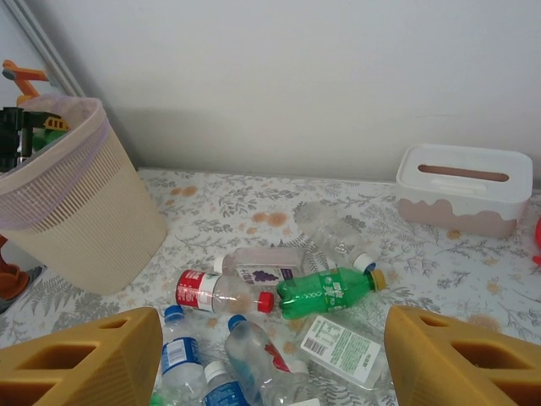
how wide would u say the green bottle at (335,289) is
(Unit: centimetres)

5.7 cm

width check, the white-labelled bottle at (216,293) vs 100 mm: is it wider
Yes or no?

no

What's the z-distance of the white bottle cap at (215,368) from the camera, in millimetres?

447 mm

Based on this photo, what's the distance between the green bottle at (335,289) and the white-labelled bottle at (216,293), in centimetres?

18.2 cm

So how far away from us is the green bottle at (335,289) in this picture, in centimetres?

47.5 cm

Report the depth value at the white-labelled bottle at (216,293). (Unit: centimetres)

51.9 cm

